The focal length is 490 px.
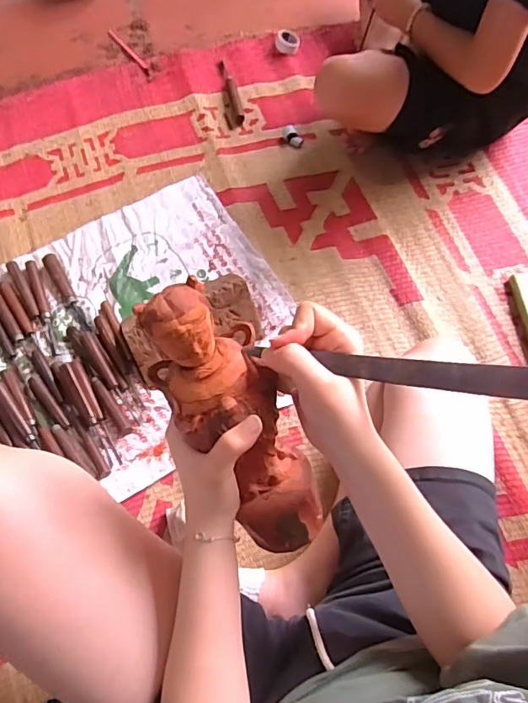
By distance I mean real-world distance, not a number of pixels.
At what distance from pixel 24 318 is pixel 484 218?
2.671 ft

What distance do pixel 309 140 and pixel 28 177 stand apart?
1.772ft

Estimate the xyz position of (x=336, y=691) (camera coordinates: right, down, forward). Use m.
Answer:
(0.057, 0.268, 0.358)

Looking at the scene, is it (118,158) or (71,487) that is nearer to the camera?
(71,487)

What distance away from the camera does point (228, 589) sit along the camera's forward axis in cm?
37.7

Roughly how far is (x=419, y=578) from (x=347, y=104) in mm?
716

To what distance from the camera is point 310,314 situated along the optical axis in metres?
0.34

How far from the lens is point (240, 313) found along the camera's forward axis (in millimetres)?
783

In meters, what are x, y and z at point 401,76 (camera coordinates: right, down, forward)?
(0.201, -0.404, 0.799)

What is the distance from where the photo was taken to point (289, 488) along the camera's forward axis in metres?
0.42

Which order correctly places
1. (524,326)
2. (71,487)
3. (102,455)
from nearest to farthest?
(71,487), (102,455), (524,326)

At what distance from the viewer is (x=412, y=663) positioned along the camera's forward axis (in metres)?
0.38

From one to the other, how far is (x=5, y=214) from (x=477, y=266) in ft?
2.79

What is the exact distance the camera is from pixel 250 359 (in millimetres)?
356

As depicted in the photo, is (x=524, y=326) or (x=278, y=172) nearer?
(x=524, y=326)

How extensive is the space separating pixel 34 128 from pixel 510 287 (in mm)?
937

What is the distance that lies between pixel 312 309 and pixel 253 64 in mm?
892

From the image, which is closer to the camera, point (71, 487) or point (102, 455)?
point (71, 487)

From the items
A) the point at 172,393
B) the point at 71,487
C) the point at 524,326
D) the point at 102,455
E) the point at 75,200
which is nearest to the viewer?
the point at 172,393

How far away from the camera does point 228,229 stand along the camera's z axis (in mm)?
888

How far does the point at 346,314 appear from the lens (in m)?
0.86

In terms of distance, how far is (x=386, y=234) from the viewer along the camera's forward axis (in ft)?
2.96

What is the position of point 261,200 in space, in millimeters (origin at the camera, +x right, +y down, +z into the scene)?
(-8, -269, 929)
